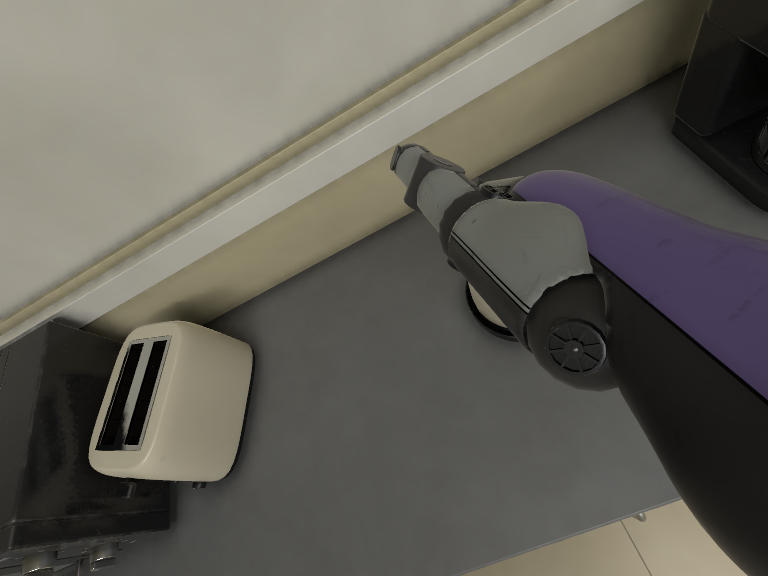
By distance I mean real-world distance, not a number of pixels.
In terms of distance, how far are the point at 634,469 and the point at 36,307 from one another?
1.016 metres

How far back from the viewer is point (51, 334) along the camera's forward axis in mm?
685

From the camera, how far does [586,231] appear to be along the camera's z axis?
0.130 metres

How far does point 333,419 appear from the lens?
70.1 centimetres

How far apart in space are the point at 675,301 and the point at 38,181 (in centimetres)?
74.4

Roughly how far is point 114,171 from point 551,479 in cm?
76.7

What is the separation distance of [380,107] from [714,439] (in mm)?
612

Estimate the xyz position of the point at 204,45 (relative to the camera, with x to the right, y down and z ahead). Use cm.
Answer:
(-22.2, -30.0, 48.4)

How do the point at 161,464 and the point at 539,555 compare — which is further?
the point at 539,555

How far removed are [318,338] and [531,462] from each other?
437mm

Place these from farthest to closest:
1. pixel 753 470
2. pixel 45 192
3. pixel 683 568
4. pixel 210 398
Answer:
pixel 683 568 > pixel 210 398 > pixel 45 192 > pixel 753 470

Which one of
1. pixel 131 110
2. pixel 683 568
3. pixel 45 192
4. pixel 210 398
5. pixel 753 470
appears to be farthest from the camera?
pixel 683 568

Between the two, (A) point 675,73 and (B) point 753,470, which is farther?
(A) point 675,73

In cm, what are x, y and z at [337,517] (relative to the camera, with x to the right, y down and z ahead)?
(-7.5, 36.9, 62.9)

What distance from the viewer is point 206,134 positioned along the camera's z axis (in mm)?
575

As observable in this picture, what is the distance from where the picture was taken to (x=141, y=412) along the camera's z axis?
64.5cm

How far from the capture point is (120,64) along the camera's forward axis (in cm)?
47.4

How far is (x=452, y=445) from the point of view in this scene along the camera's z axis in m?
0.607

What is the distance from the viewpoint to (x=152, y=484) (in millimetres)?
726

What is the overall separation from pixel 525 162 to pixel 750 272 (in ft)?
2.471

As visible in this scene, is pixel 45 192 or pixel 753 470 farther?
pixel 45 192

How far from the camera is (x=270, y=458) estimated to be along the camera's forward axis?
717mm

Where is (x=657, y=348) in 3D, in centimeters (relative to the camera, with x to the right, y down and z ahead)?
(6.3, 1.4, 9.1)
